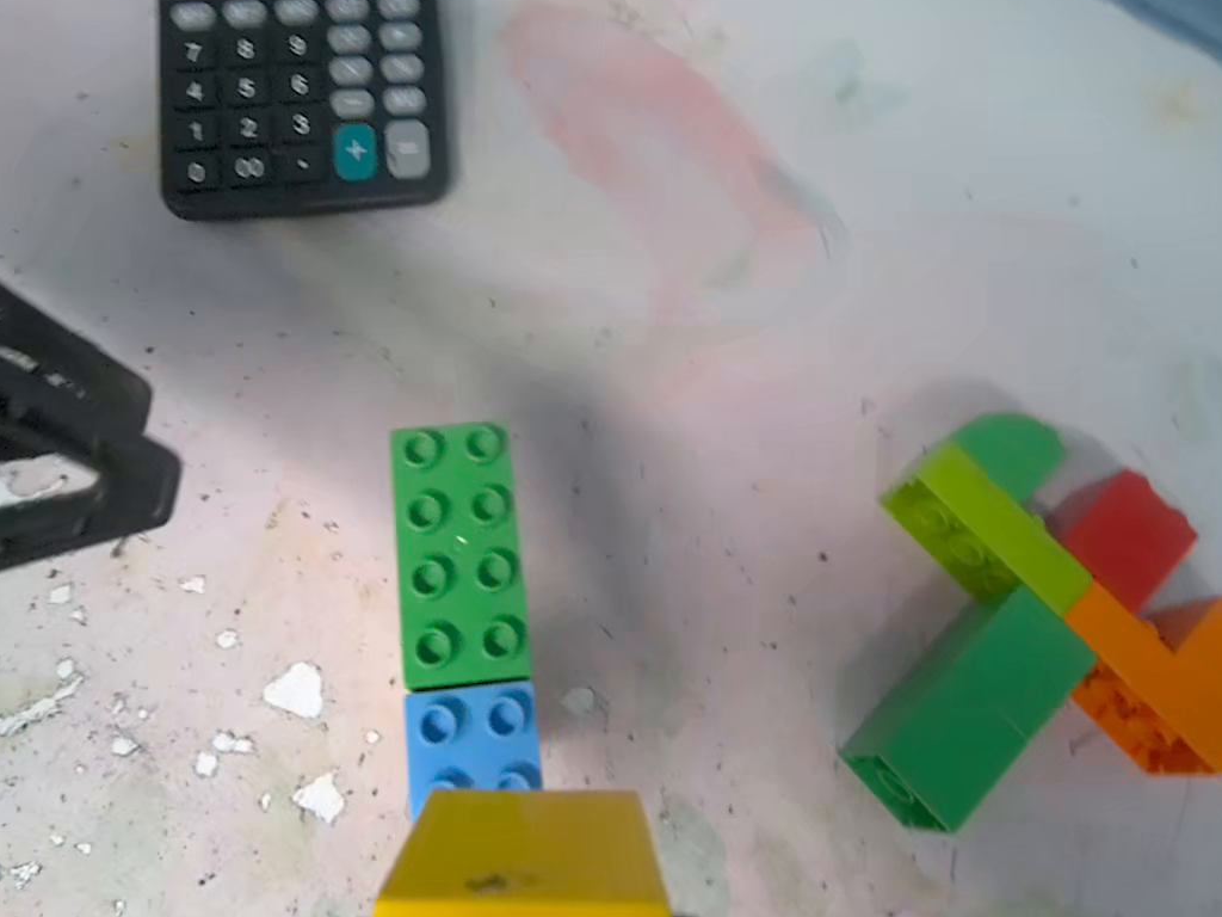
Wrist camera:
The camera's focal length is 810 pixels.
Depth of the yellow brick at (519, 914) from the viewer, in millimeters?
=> Depth: 82 millimeters.
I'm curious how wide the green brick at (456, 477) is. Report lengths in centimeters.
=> It measures about 3.1 centimeters.
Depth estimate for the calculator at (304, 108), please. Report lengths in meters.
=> The camera is 0.347 meters from the calculator at (304, 108).
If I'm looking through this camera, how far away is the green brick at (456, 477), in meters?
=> Close to 0.214 meters.
